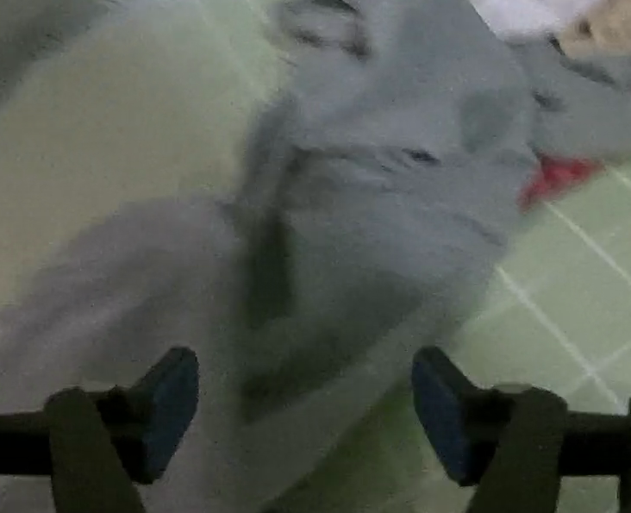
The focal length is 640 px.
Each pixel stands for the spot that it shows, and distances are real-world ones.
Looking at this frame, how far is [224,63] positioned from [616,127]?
273 millimetres

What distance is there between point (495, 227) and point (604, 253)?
4.8cm

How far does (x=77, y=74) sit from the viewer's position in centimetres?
49.4

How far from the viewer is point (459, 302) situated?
0.822ft

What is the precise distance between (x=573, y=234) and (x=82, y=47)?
0.44m

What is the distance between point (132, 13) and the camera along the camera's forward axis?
0.51 metres

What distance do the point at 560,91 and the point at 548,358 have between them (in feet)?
0.42

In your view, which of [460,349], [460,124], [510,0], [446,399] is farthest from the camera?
[510,0]

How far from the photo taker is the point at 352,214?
0.27 meters

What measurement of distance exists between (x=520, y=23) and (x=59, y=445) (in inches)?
12.19

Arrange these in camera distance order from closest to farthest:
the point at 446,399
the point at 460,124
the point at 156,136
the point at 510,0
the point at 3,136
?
the point at 446,399 < the point at 460,124 < the point at 510,0 < the point at 156,136 < the point at 3,136

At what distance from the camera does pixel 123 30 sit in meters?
0.51

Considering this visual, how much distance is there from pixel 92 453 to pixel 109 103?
1.349 feet

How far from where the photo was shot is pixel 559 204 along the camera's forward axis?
266 mm

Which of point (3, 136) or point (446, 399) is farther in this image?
point (3, 136)

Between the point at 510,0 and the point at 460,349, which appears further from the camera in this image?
the point at 510,0

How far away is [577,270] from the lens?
0.24 meters

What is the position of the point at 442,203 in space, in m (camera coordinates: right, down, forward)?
(0.054, -0.022, 0.266)

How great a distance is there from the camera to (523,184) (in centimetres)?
26.2

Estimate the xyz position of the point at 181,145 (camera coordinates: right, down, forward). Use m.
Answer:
(-0.082, -0.067, 0.381)

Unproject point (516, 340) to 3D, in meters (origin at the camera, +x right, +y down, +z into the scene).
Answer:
(0.076, 0.033, 0.233)

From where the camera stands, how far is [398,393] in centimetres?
23.3

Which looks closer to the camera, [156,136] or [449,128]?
[449,128]
